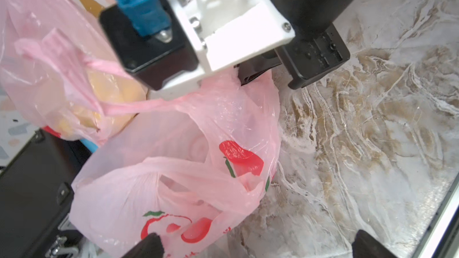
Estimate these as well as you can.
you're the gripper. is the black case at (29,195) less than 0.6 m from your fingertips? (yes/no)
yes
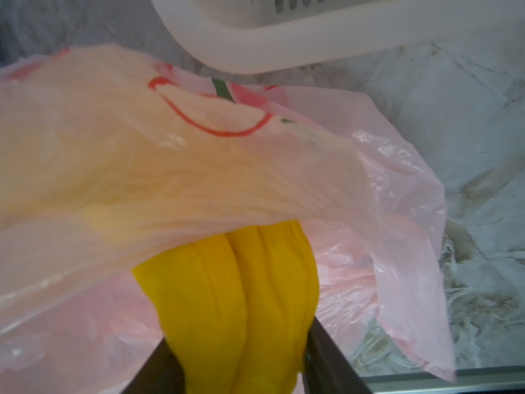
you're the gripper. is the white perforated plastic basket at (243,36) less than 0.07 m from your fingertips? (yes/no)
no
